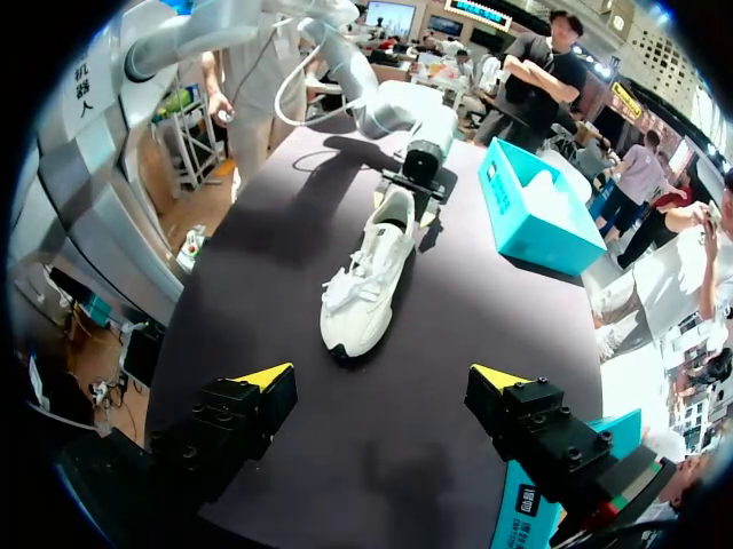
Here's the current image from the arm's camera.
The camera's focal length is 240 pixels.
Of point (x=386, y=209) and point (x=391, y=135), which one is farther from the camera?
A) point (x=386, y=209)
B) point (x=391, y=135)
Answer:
B
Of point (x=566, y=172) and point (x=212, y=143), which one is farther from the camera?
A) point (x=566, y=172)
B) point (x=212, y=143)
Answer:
B
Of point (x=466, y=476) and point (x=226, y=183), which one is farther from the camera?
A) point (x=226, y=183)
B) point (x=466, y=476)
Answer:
A
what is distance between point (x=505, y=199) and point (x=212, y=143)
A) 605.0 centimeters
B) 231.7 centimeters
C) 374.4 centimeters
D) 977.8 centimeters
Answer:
B
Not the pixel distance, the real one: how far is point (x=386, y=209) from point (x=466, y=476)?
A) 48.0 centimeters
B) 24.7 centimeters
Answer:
A
